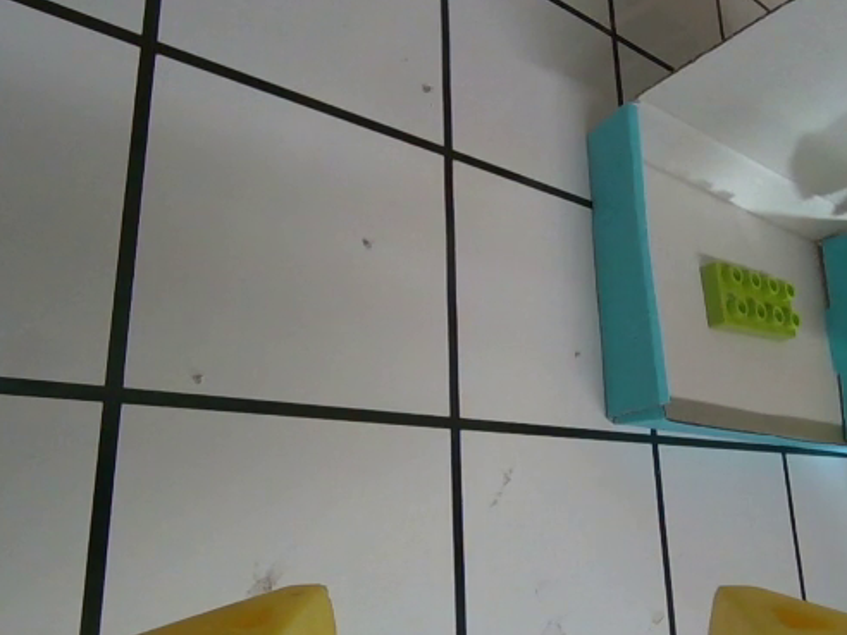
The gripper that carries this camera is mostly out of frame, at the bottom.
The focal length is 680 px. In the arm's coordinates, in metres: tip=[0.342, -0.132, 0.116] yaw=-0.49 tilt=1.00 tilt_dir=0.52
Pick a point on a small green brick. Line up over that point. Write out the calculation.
Small green brick: pixel (748, 302)
Spot straight below the gripper: (248, 608)
Offset right in the picture ≈ 0.222 m
Offset up in the picture ≈ 0.143 m
Picture right, in the arm's axes = (cos(yaw), sin(yaw)) = (cos(-0.49), sin(-0.49)) = (0.882, -0.471)
Picture up, in the arm's axes = (-sin(yaw), cos(yaw)) = (0.471, 0.882)
Move = offset right · picture right + offset up · picture up = 0.222 · (0.882, -0.471) + 0.143 · (0.471, 0.882) = (0.263, 0.022) m
Target = tip + move = (0.342, -0.132) + (0.263, 0.022) = (0.605, -0.110) m
Distance to move = √(0.263² + 0.022²) = 0.264 m
Lined up to begin with (within 0.02 m)? 0.264 ≥ 0.02, so no
